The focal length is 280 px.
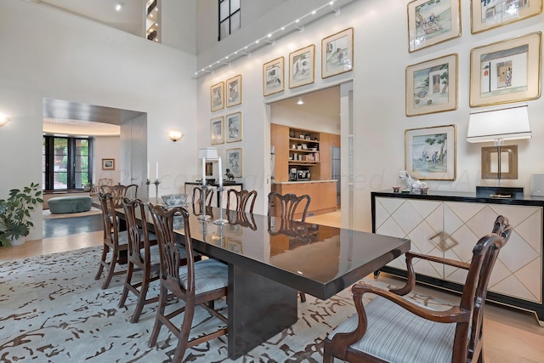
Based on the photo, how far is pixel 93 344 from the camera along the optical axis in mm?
1889

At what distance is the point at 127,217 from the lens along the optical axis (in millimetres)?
2293

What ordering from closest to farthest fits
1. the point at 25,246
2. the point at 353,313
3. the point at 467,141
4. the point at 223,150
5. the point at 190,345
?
the point at 190,345 < the point at 353,313 < the point at 467,141 < the point at 25,246 < the point at 223,150

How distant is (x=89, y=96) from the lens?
214 inches

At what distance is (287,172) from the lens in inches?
286

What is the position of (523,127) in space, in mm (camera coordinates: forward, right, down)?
(2266, 2060, -439)

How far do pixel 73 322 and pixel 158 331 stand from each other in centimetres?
86

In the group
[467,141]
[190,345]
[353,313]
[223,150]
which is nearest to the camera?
[190,345]

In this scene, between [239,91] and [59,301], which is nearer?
[59,301]

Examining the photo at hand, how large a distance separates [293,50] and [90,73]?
401 cm

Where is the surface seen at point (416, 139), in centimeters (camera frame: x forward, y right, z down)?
(325, 169, -49)

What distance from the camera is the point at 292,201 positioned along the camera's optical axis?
106 inches

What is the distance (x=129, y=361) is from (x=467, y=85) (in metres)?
3.79

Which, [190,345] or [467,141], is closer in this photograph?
[190,345]

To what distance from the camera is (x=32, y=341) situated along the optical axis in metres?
1.93

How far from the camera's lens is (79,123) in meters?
9.27

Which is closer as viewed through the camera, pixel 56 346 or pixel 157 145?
pixel 56 346

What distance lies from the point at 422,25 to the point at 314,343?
139 inches

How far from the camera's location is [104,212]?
2900 mm

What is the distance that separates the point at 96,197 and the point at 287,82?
8828 mm

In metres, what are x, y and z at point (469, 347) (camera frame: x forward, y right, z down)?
(1.07, 0.76, 0.64)

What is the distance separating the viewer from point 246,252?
4.80ft

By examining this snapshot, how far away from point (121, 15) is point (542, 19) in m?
8.95
